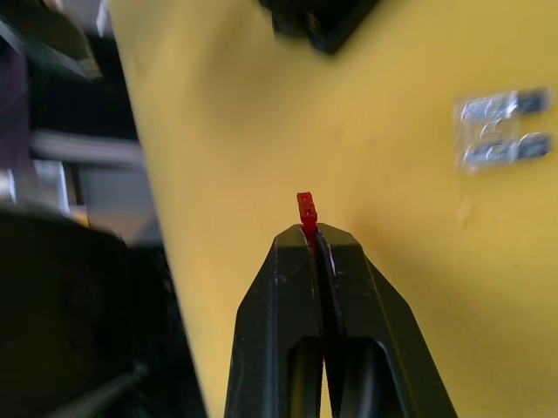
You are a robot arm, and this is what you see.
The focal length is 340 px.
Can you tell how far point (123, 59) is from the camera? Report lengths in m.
Depth: 0.31 metres.

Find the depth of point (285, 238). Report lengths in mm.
87 millimetres from the camera.

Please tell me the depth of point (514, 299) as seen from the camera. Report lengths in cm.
Close to 8 centimetres.

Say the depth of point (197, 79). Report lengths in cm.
Depth: 20 centimetres.

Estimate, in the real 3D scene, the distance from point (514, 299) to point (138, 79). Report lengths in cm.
Just about 29 centimetres.

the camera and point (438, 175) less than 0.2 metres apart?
yes

